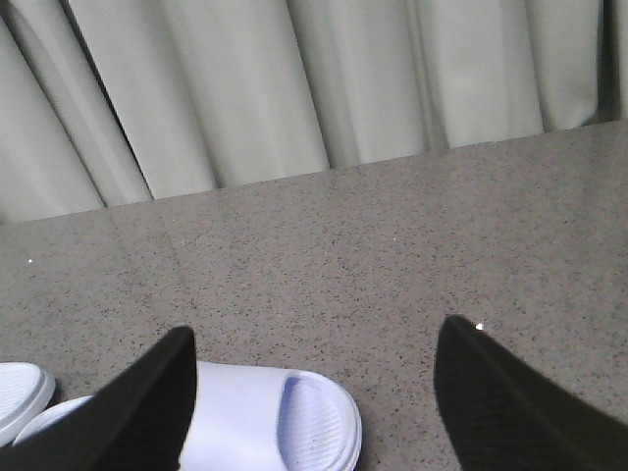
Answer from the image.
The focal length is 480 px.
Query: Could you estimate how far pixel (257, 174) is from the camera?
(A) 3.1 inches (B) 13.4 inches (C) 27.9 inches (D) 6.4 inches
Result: C
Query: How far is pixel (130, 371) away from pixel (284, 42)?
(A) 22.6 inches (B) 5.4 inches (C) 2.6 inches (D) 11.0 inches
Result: A
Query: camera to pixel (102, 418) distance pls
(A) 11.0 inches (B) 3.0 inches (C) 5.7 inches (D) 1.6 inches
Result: B
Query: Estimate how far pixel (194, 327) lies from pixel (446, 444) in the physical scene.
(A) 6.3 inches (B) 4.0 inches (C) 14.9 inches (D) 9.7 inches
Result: D
